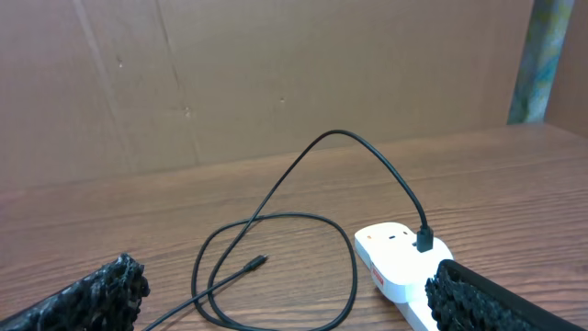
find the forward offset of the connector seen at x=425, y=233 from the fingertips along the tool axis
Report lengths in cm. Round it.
~14 cm
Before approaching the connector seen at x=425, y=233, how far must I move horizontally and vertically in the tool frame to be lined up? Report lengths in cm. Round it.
Right: 12 cm, then down: 9 cm
